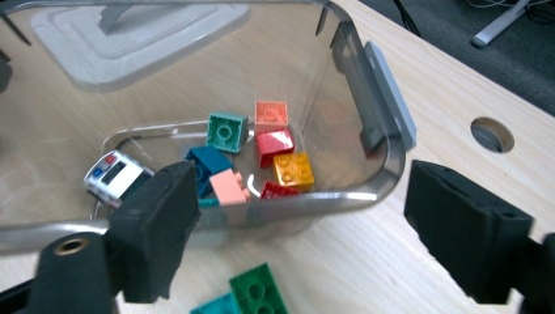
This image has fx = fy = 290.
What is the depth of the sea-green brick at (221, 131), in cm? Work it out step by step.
True span ≈ 3.7 cm
Edge pixels: (207, 130), (246, 135)
Span in pixels = √((246 - 207)² + (135 - 130)²) = 39 px
Distance = focal length × true span / span in pixels = 290 × 3.7 / 39 = 27.5 cm
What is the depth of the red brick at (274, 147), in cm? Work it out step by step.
True span ≈ 3.3 cm
Edge pixels: (257, 150), (293, 145)
Span in pixels = √((293 - 257)² + (150 - 145)²) = 36 px
Distance = focal length × true span / span in pixels = 290 × 3.3 / 36 = 26.6 cm
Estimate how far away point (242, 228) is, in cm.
12.4
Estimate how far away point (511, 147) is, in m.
0.32
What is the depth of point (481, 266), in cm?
6.4
